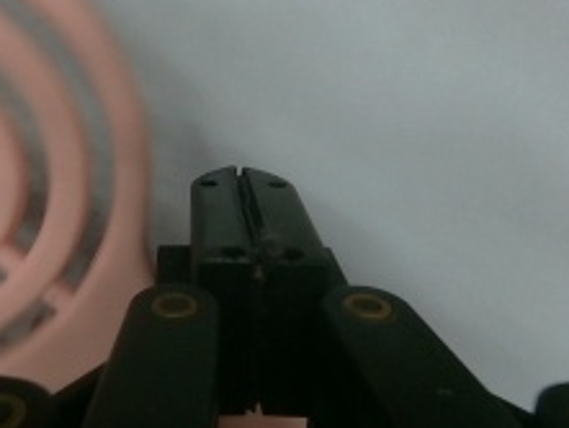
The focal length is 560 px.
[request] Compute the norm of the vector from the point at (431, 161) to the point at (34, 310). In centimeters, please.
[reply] 10.2
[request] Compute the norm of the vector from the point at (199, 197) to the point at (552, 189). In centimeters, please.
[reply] 10.7
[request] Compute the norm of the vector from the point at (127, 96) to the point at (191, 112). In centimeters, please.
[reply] 3.3
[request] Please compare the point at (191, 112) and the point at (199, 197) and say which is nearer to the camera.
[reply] point at (199, 197)
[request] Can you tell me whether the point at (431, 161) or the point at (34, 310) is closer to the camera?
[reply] point at (34, 310)
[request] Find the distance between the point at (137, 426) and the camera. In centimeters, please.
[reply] 5.2
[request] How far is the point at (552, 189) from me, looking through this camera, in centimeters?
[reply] 16.1
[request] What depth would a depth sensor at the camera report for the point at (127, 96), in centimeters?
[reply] 9.2
